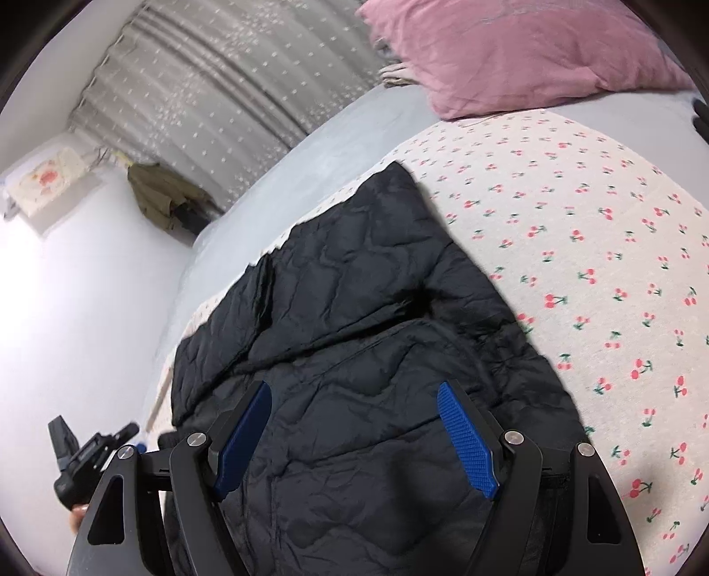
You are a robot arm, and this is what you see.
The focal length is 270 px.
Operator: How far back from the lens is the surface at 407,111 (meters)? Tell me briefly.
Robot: Seen from the camera, the surface at 407,111 lies at a depth of 0.518 m.
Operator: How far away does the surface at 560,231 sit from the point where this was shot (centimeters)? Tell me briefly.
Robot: In this image, the depth of the surface at 560,231 is roughly 17.2 cm.
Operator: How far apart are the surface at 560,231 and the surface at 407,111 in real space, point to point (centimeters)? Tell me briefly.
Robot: As the crow flies, the surface at 560,231 to the surface at 407,111 is 54.3 cm.
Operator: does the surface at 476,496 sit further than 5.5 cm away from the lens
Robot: Yes
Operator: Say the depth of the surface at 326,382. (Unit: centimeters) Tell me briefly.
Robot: In camera coordinates, the surface at 326,382 has a depth of 21.7 cm.
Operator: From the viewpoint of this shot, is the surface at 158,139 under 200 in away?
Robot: Yes
